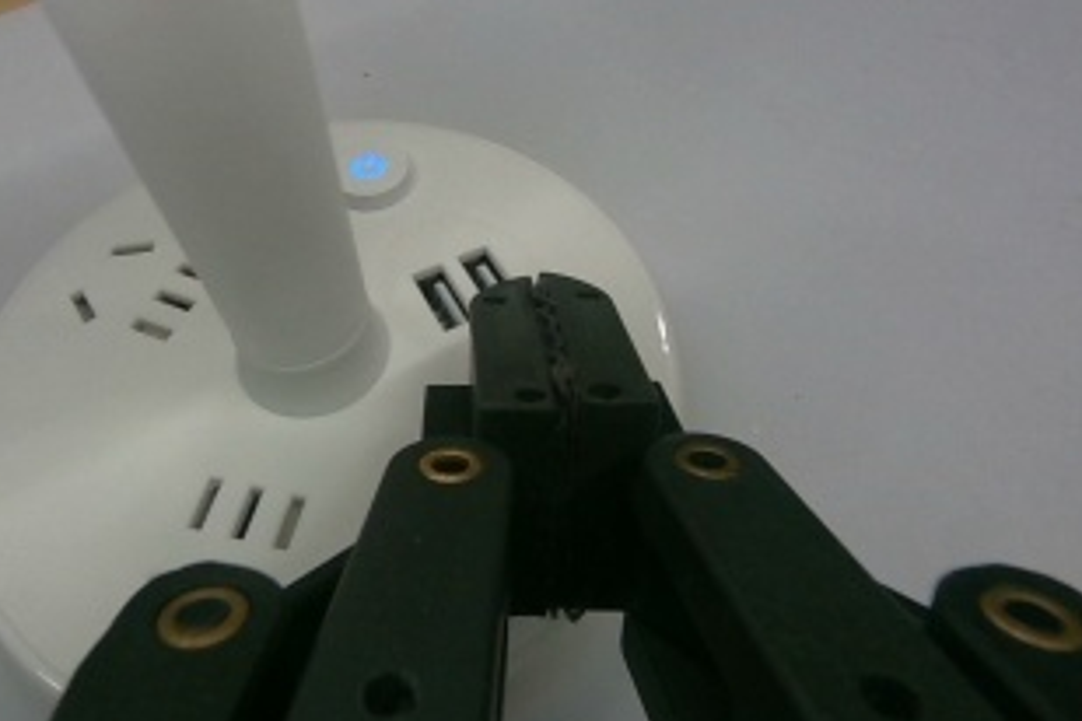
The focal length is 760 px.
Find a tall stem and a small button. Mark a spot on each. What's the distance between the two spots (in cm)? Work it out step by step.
Tall stem: at (211, 145), depth ~ 7.1 cm
Small button: at (376, 176), depth ~ 13.9 cm
Offset in the image plane ~ 1.3 cm
Depth offset = 13.9 - 7.1 = 6.8 cm
Straight-line distance = sqrt(offset in the image plane**2 + depth offset**2) = sqrt(1.3**2 + 6.8**2) = 6.9 cm
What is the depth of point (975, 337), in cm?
14.9
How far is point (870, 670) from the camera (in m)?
0.049
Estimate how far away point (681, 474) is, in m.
0.070
